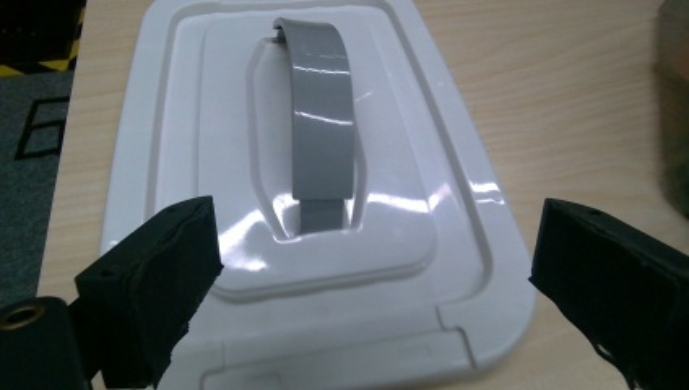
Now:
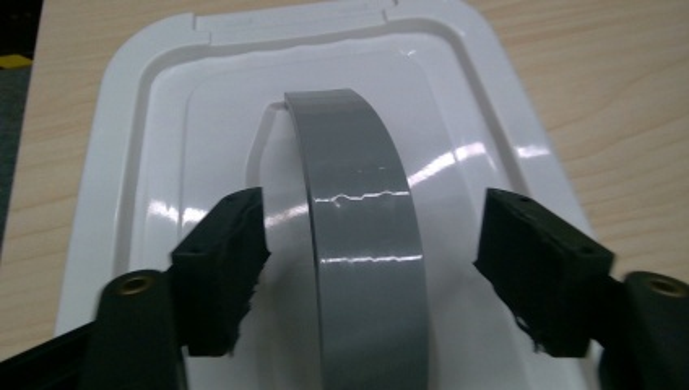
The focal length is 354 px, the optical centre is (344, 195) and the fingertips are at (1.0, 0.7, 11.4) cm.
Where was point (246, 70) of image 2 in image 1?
[245, 19]
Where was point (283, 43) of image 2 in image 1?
[272, 4]
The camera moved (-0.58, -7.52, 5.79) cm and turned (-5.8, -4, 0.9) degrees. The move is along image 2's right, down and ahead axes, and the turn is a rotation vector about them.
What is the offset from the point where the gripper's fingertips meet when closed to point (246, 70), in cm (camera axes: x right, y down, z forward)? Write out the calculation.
In image 1: (245, 19)
Lens distortion: small
Without the rotation = (245, 19) rotated by (5.8, 4, -0.9) degrees = (263, -23)
Parallax in y = -23 - 70 = -93 px
Pixels from centre = -23 - 195 = -218 px
Depth = (focal length × move down - pixels from centre × move ahead) / parallax = (354 × (-7.52) - (-218) × 5.79) / (-93) = (-2662.08 - (-1262.22)) / (-93) = -1399.86 / (-93) = 15.1 cm
Right of the camera = (x - centre x) × depth / focal length = (246 - 344) × 15.1 / 354 = -4.2 cm
Down from the camera = (y - centre y) × depth / focal length = (70 - 195) × 15.1 / 354 = -5.3 cm
From the fingertips = (right, down, depth) - fingertips = (-4.2, -5.3, 15.1) - (1.0, 0.7, 11.4) = (-5.2, -6.0, 3.7) cm
Between the fingers? no
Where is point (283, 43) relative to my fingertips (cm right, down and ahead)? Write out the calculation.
In image 1: (272, 4)
Lens distortion: small
Without the rotation = (272, 4) rotated by (5.8, 4, -0.9) degrees = (290, -41)
Parallax in y = -41 - 43 = -84 px
Pixels from centre = -41 - 195 = -236 px
Depth = (focal length × move down - pixels from centre × move ahead) / parallax = (354 × (-7.52) - (-236) × 5.79) / (-84) = (-2662.08 - (-1366.44)) / (-84) = -1295.64 / (-84) = 15.4 cm
Right of the camera = (x - centre x) × depth / focal length = (283 - 344) × 15.4 / 354 = -2.7 cm
Down from the camera = (y - centre y) × depth / focal length = (43 - 195) × 15.4 / 354 = -6.6 cm
From the fingertips = (right, down, depth) - fingertips = (-2.7, -6.6, 15.4) - (1.0, 0.7, 11.4) = (-3.7, -7.3, 4.0) cm
Between the fingers? no
